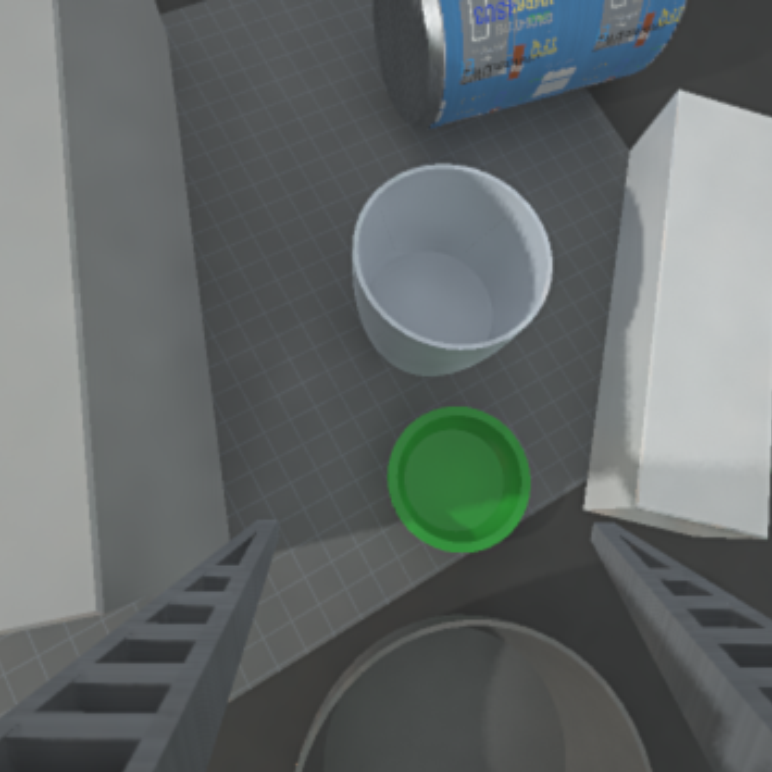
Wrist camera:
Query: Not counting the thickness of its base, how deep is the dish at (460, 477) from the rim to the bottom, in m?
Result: 0.009
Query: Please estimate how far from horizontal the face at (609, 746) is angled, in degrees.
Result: 80
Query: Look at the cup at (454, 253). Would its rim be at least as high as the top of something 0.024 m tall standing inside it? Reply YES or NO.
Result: YES
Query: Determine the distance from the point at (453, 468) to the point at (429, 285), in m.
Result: 0.079
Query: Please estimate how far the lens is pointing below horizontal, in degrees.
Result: 73
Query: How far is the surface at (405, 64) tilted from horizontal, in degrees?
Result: 90
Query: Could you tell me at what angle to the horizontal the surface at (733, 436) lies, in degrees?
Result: 0
